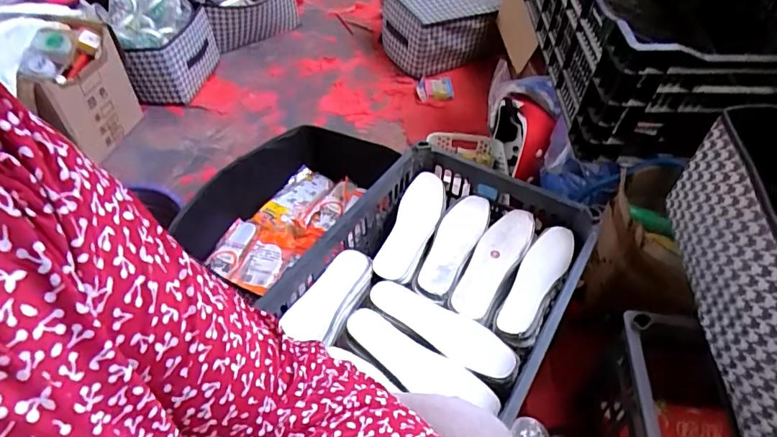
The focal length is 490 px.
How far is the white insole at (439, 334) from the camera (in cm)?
68.5
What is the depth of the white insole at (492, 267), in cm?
77.0
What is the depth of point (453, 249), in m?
0.788
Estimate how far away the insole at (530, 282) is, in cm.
74.1
